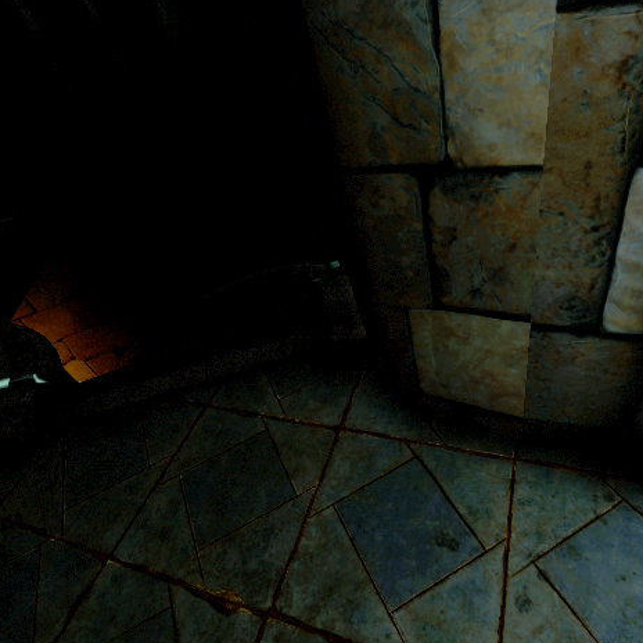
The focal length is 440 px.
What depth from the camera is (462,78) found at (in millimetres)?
1174

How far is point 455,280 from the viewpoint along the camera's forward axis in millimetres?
1676

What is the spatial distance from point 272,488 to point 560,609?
1.40 metres

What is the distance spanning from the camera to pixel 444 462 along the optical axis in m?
2.22

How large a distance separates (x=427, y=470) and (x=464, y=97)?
1717 mm

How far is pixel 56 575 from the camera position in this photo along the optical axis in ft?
7.79

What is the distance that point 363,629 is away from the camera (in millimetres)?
1814

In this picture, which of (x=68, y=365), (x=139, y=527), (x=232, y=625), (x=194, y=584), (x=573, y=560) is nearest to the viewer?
(x=573, y=560)

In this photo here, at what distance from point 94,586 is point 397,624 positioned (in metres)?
1.48

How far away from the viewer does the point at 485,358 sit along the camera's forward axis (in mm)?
1889

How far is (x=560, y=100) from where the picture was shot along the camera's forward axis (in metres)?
1.09

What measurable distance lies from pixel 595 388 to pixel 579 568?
0.73 meters

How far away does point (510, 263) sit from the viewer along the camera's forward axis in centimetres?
150

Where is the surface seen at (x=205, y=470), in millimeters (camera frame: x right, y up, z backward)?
(-641, -841, -2587)

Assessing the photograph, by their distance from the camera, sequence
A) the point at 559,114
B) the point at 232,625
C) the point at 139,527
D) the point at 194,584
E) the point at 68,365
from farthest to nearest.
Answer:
the point at 68,365 > the point at 139,527 > the point at 194,584 > the point at 232,625 > the point at 559,114

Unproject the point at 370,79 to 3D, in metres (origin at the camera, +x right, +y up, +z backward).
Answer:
(0.15, 0.72, -1.31)

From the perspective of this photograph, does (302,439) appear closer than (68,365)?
Yes

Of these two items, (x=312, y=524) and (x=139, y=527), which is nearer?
(x=312, y=524)

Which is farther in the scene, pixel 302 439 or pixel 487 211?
pixel 302 439

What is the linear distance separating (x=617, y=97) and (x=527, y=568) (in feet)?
5.77

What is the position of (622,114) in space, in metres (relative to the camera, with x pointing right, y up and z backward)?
(0.77, 0.53, -1.06)

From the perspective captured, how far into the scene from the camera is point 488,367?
192cm

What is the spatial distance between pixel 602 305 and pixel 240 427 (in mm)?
2058
